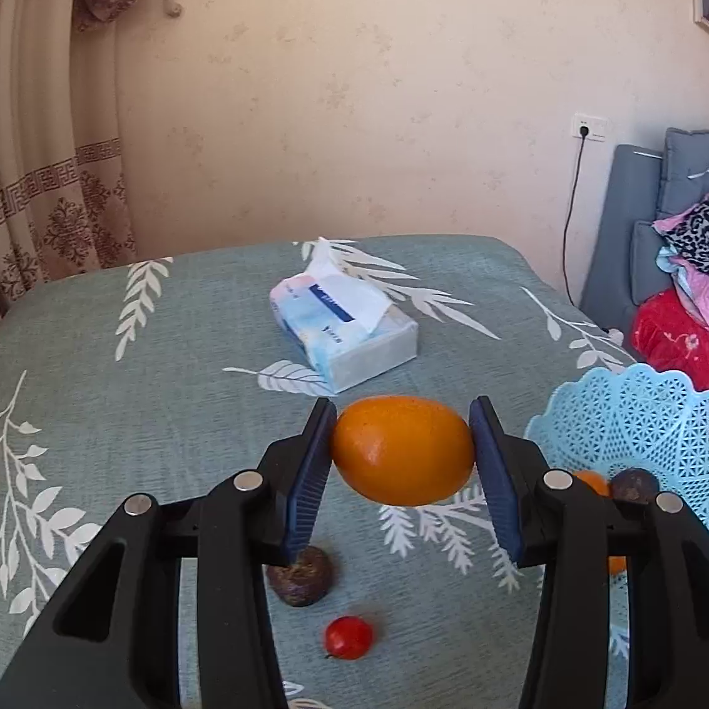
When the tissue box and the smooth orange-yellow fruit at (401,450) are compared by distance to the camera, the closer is the smooth orange-yellow fruit.
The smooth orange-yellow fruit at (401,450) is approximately 4.2 cm in width.
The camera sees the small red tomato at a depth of 14.6 cm.
